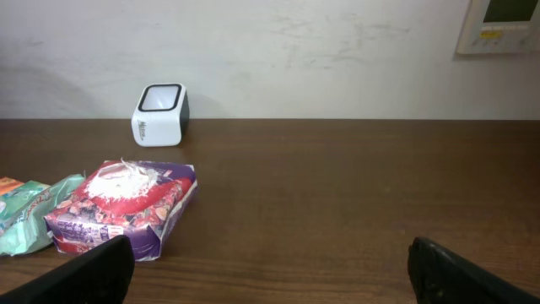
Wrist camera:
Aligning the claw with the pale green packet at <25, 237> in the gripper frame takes 0.25 m to the left and 0.13 m down.
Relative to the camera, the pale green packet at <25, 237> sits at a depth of 0.28 m.
